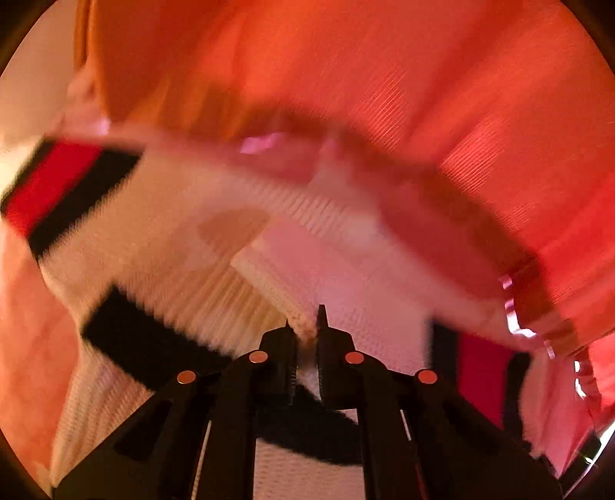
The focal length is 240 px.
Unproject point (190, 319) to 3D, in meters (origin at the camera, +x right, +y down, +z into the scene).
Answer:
(-0.075, 0.044, 0.137)

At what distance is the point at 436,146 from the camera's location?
0.626ft

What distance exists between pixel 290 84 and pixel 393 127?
100mm

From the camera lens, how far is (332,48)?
5.19 inches

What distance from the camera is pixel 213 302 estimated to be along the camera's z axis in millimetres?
149

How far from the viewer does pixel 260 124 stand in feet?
0.69

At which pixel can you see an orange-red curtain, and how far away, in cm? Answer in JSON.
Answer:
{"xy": [423, 77], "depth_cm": 13.5}

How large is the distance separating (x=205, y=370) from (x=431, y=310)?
0.663 feet

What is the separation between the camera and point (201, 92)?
178 mm

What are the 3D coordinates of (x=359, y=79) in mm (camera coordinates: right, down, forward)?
(44, -139, 152)

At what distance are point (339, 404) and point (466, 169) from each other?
24.6cm

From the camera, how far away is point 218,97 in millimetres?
185

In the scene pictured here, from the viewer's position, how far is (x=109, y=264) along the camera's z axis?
13.1 centimetres

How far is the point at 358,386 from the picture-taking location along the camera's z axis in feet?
0.23

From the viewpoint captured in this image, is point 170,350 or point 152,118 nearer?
point 170,350

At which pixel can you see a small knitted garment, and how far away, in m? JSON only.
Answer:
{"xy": [185, 262], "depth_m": 0.157}

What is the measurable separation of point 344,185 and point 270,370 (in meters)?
0.22

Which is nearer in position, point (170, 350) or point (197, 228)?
point (170, 350)

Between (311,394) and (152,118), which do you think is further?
(152,118)
